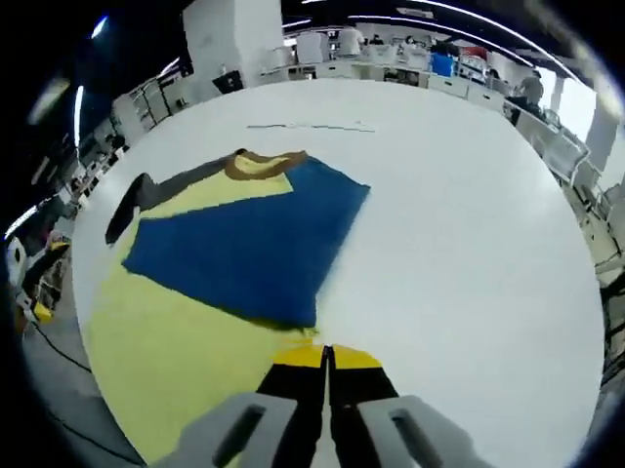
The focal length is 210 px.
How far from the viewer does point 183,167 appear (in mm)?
335

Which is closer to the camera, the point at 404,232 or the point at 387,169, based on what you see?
the point at 404,232

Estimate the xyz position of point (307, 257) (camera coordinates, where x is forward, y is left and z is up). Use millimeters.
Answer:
(167, 13, -7)

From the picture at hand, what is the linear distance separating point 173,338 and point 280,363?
0.454 feet

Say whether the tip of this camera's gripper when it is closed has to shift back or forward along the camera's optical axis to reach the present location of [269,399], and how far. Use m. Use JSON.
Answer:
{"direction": "back", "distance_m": 0.072}

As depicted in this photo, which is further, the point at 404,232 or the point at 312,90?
the point at 312,90

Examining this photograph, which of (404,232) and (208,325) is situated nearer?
(208,325)

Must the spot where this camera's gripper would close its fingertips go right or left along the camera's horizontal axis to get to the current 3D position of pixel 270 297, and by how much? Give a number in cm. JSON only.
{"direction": "left", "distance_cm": 5.2}

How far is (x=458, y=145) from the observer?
0.896 ft

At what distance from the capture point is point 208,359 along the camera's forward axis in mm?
130

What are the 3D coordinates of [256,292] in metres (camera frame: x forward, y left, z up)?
(0.158, 0.054, -0.035)

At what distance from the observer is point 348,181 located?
221 millimetres

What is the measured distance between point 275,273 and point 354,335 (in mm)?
79

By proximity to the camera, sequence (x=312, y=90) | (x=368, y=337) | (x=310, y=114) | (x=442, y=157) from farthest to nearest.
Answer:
(x=312, y=90) > (x=310, y=114) > (x=442, y=157) > (x=368, y=337)

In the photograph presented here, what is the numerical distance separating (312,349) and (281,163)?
23.6 cm

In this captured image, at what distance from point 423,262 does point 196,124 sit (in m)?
0.841

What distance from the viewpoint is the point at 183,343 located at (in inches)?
5.45

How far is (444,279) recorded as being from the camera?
146 mm

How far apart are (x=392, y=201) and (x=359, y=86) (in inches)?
25.86

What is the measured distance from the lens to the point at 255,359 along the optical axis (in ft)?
0.425

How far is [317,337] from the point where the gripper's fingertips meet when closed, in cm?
1.8

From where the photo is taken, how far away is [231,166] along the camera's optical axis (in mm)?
274

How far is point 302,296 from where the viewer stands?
149mm

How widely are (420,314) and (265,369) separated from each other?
119mm

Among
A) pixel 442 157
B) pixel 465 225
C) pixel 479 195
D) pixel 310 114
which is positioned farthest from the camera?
pixel 310 114

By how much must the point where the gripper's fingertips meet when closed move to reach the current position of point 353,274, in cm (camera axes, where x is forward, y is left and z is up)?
(3.3, -1.2, 3.5)

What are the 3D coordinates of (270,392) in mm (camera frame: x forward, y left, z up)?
(62, 20, -54)
